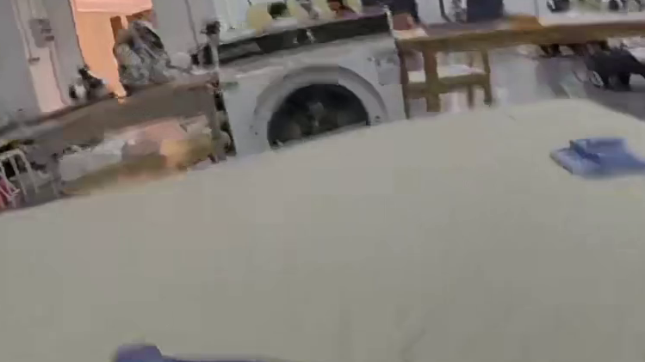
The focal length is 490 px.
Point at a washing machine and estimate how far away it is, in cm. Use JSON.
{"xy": [300, 82], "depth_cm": 154.6}
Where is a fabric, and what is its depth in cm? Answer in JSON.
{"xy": [502, 297], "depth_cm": 43.8}
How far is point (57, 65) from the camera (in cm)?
573.7
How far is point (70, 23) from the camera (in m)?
5.563
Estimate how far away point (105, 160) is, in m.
2.149
